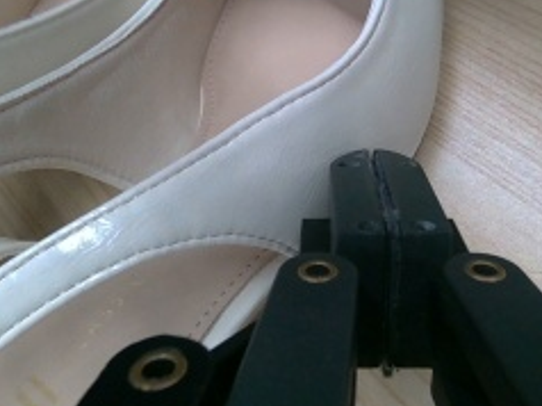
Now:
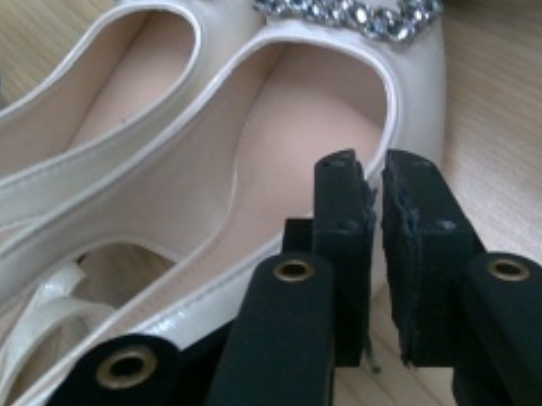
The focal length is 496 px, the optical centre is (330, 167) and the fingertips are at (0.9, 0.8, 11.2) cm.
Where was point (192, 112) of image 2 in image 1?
[140, 18]
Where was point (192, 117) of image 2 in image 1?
[140, 24]
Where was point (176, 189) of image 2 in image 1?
[133, 106]
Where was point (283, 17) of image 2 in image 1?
out of view
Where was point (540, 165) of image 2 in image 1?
out of view
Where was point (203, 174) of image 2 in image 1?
[163, 92]
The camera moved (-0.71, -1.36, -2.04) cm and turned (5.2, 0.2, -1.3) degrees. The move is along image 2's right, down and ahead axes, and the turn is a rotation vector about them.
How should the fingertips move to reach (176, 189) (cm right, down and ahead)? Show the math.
Match in image 1: (133, 106)
Lens distortion: small
With the camera's turn undone = (133, 106) rotated by (-5.2, -0.2, 1.3) degrees = (133, 147)
Disparity in x = 133 - 176 = -43 px
Pixels from centre = 133 - 330 = -197 px
Depth = (focal length × move right - pixels from centre × move ahead) / disparity = (496 × (-0.71) - (-197) × (-2.04)) / (-43) = (-352.16 - 401.88) / (-43) = -754.04 / (-43) = 17.5 cm
Right of the camera = (x - centre x) × depth / focal length = (176 - 330) × 17.5 / 496 = -5.4 cm
Down from the camera = (y - centre y) × depth / focal length = (189 - 167) × 17.5 / 496 = 0.8 cm
Offset = (right, down, depth) - fingertips = (-5.4, 0.8, 17.5) - (0.9, 0.8, 11.2) = (-6.3, 0.0, 6.3) cm
Would closing now pinch that exact spot? no
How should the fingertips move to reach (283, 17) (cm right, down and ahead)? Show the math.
Match in image 1: out of view, so can't triangulate
Depth by eye ≈ 15.9 cm
Right of the camera = (x - centre x) × depth / focal length = (283 - 330) × 15.9 / 496 = -1.5 cm
Down from the camera = (y - centre y) × depth / focal length = (17 - 167) × 15.9 / 496 = -4.8 cm
Offset = (right, down, depth) - fingertips = (-1.5, -4.8, 15.9) - (0.9, 0.8, 11.2) = (-2.4, -5.6, 4.7) cm
Would closing now pinch that exact spot? no
